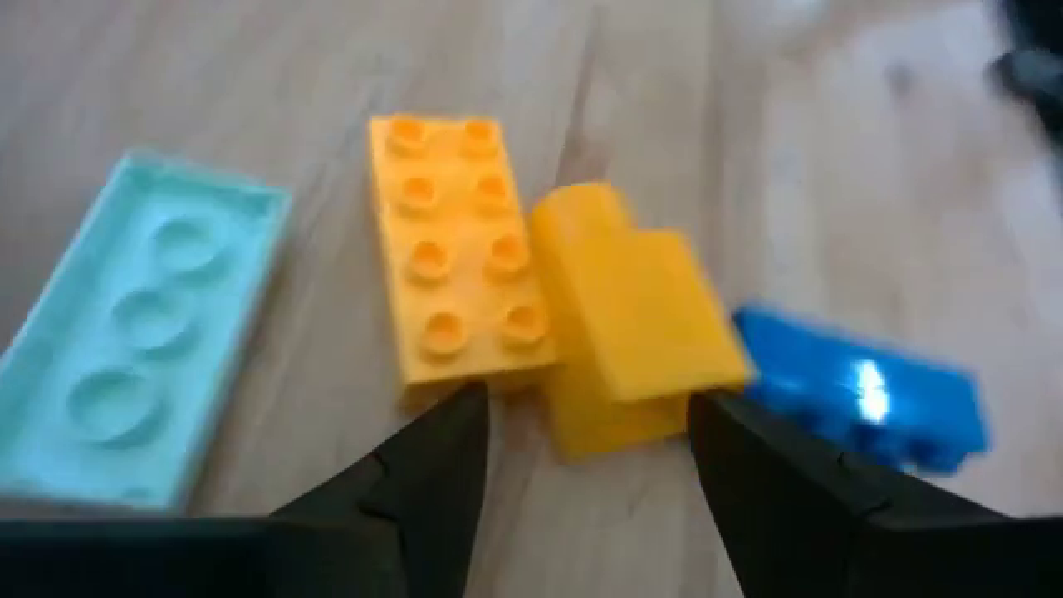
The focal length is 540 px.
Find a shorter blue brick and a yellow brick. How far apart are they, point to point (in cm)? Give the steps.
Shorter blue brick: pixel (884, 401), depth ~ 12.0 cm
Yellow brick: pixel (470, 318), depth ~ 10.7 cm
Gap across the image ~ 9.3 cm
Depth gap = 12.0 - 10.7 = 1.3 cm
Total distance = sqrt(gap across the image**2 + depth gap**2) = sqrt(9.3**2 + 1.3**2) = 9.4 cm
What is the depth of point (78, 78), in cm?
12.8
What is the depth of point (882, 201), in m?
0.20
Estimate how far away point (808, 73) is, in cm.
22.5
